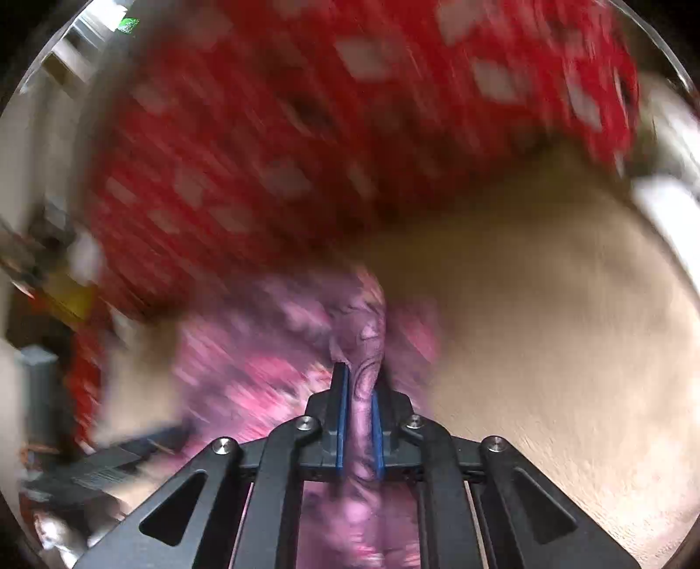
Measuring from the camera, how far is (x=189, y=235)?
0.28 metres

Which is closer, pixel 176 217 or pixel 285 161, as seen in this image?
pixel 285 161

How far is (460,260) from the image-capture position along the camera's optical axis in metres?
0.17

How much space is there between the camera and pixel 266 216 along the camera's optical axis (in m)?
0.26

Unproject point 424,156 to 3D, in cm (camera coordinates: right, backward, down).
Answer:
(5.6, -18.5, -11.3)

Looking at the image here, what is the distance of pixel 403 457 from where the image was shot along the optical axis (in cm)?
6.9

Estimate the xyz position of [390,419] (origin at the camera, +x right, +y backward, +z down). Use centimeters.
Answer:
(1.3, -8.6, 4.2)

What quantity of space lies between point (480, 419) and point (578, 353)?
59 millimetres

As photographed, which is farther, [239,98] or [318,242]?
[318,242]

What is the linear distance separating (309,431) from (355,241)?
7.73 inches

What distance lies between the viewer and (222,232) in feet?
0.91

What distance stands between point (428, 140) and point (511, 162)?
73 mm

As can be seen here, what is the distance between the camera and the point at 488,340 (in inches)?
4.99

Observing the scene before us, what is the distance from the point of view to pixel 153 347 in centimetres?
40.3

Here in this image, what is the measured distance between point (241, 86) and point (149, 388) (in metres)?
0.43

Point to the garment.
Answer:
(363, 333)

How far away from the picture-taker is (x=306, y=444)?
0.239 ft

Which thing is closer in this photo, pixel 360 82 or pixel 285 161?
pixel 360 82
